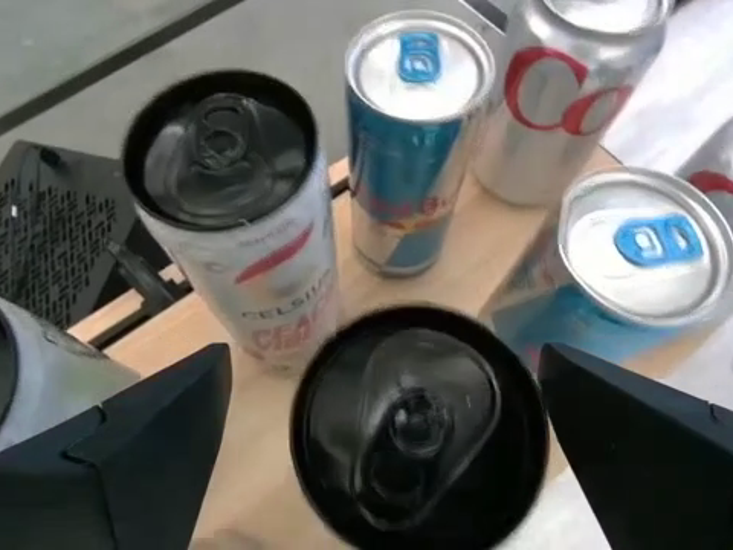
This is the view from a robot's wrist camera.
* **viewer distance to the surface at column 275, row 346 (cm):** 20.4
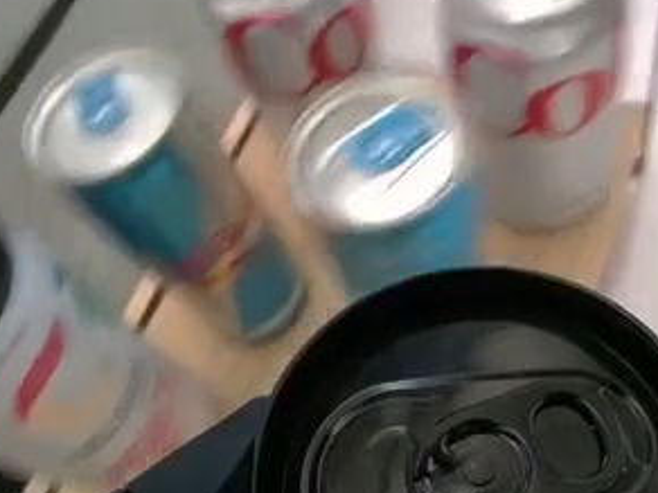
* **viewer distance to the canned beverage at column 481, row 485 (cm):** 8.4
